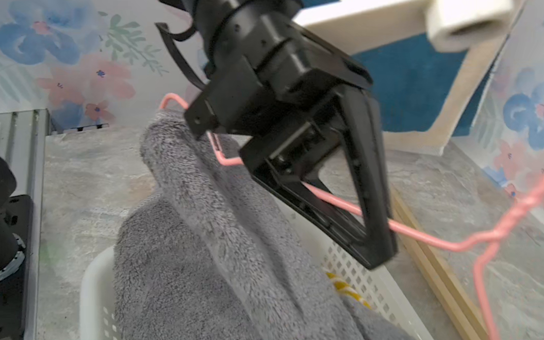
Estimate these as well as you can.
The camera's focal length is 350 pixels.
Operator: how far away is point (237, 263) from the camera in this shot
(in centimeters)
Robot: 22.9 centimeters
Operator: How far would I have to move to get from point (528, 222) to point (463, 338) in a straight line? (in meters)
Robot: 0.279 meters
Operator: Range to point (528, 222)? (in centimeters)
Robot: 53.4 centimeters
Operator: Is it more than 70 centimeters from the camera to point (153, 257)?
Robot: no
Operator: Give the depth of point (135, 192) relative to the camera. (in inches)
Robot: 21.2 inches
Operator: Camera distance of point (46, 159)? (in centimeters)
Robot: 58.1 centimeters
